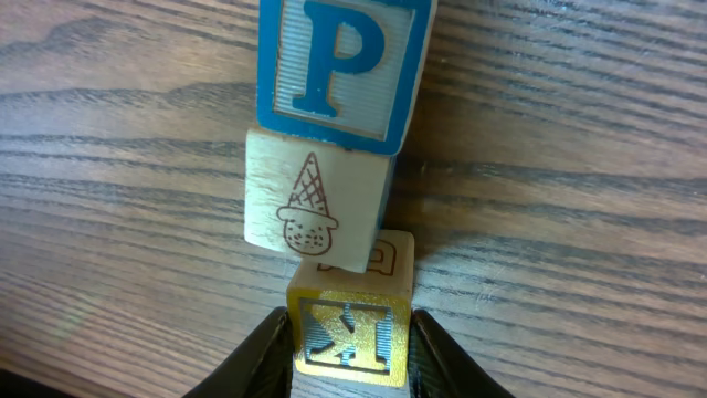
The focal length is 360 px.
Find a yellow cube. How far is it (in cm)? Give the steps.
Position in the image: (347, 305)
Edge pixels: (288, 302), (410, 309)
Span in the image = √((410 - 288)² + (309 - 302)²) = 122 px
Physical span ≈ 3.0 cm
Depth = focal length × physical span / span in the image = 360 × 3.0 / 122 = 8.9 cm
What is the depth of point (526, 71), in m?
0.08
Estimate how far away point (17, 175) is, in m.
0.14
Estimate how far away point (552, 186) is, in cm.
9.3
